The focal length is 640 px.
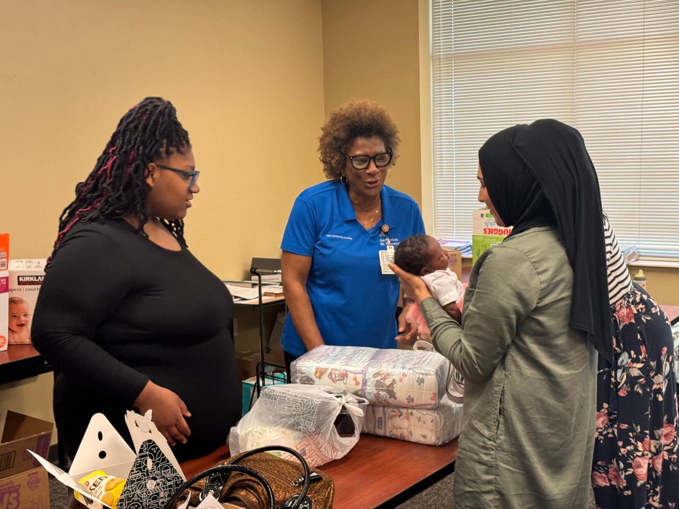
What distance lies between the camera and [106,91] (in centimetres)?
362

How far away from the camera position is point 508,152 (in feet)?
4.40

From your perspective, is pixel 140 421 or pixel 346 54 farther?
pixel 346 54

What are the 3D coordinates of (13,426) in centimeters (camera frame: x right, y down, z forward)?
(-136, 72, 268)

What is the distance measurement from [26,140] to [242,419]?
91.1 inches

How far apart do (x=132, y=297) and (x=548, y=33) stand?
4.06 meters

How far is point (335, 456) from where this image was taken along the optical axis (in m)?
1.58

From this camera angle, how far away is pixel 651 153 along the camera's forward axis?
4359 millimetres

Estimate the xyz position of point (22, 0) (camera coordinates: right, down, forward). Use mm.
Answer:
(-1568, -1260, 3180)

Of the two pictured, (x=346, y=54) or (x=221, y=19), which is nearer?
(x=221, y=19)

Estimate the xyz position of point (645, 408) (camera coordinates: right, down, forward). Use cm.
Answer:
(82, 41, 172)

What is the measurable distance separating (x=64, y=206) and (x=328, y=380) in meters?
2.29

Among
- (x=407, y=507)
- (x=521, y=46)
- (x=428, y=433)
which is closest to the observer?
(x=428, y=433)

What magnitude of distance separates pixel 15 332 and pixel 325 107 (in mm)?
3203

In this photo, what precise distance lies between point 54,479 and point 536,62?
409 cm

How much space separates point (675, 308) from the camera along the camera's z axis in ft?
11.5

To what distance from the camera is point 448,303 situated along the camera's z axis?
157 centimetres

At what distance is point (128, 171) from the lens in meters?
1.60

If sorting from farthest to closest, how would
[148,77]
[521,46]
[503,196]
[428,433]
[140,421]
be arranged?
[521,46] → [148,77] → [428,433] → [503,196] → [140,421]

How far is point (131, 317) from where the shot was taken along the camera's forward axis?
4.99 feet

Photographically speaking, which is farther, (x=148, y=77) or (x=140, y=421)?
(x=148, y=77)

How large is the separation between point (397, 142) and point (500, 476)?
4.64ft

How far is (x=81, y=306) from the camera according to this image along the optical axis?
145 centimetres
